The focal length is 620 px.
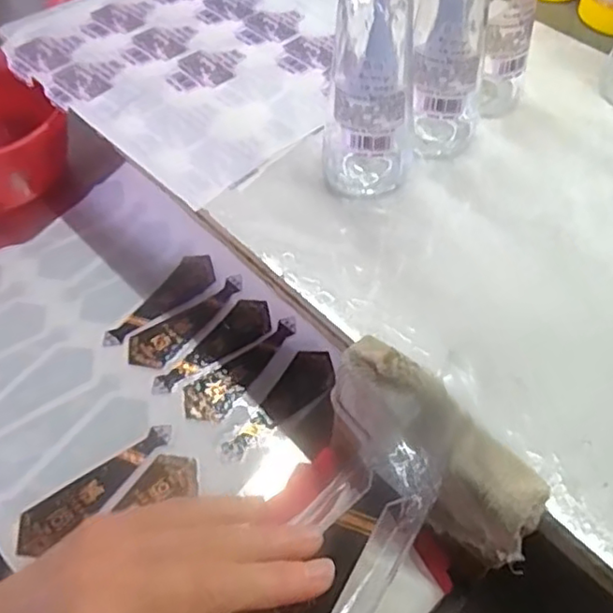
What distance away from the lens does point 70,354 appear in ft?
1.669

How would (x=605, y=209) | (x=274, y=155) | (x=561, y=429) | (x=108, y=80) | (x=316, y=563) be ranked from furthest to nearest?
(x=108, y=80), (x=274, y=155), (x=605, y=209), (x=561, y=429), (x=316, y=563)

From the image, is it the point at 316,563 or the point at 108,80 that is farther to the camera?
the point at 108,80

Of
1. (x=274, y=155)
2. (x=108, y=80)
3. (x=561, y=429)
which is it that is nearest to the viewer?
(x=561, y=429)

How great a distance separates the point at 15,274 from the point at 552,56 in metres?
0.524

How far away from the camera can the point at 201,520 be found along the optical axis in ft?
0.941

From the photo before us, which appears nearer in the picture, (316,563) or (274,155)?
(316,563)

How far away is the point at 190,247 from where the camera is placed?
0.563 m

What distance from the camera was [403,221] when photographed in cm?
43.5

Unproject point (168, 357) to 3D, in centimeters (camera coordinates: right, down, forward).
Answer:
(-10.5, 3.8, 50.7)

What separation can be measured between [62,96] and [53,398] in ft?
0.801

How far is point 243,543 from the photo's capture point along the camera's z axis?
0.926 ft

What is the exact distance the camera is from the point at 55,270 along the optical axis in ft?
1.830

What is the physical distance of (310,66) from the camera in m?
0.541

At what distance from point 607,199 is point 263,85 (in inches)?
11.90

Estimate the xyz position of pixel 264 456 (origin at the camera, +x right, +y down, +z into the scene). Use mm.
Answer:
(-28, 105, 463)

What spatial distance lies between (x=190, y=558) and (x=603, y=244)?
12.74 inches

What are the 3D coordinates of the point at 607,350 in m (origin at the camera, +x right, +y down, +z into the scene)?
(0.186, 0.027, 0.367)

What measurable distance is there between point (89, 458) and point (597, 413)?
0.334m

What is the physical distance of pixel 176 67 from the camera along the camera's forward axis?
1.783 feet

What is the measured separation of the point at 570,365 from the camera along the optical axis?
0.363m

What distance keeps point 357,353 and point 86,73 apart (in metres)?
0.373
